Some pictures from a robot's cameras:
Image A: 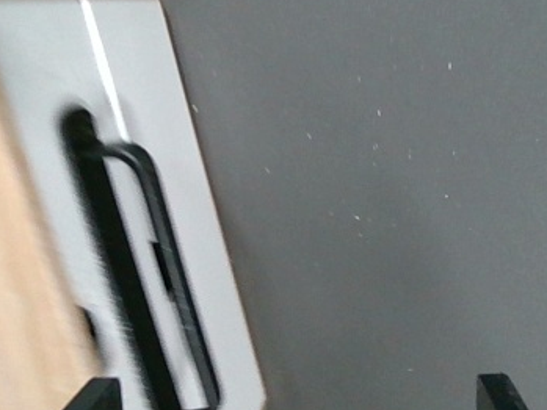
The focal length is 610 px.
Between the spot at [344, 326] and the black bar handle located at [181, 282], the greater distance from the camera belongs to the spot at [344, 326].
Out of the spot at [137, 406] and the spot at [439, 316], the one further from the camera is the spot at [439, 316].
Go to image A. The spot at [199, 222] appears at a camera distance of 44 cm.
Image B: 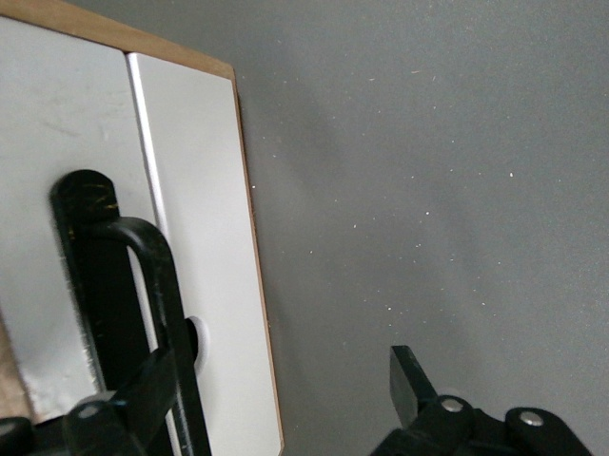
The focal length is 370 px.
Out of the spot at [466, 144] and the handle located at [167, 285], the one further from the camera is the spot at [466, 144].
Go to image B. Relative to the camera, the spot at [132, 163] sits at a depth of 18 cm.
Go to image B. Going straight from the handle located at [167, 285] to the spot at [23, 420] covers 6 cm.
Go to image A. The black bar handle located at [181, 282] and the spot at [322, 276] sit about 19 cm from each other.
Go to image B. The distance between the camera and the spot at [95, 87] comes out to 16 cm.
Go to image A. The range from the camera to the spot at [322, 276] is 49 cm.
